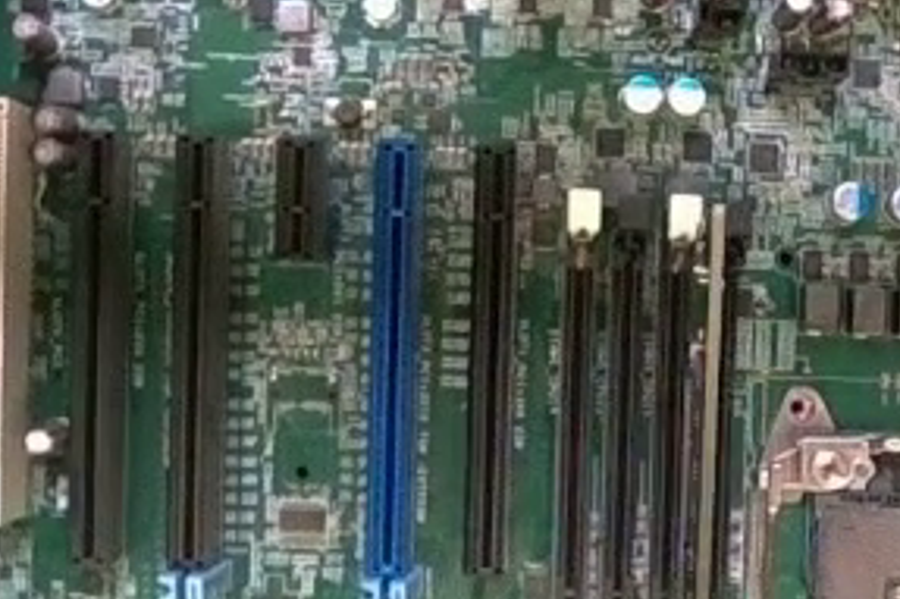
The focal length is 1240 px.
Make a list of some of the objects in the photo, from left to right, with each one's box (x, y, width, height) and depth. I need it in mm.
- black expansion slot: [69, 132, 66, 433]; 251 mm
- black expansion slot: [166, 135, 66, 433]; 255 mm
- black expansion slot: [273, 135, 56, 125]; 252 mm
- black memory slot: [464, 144, 53, 430]; 260 mm

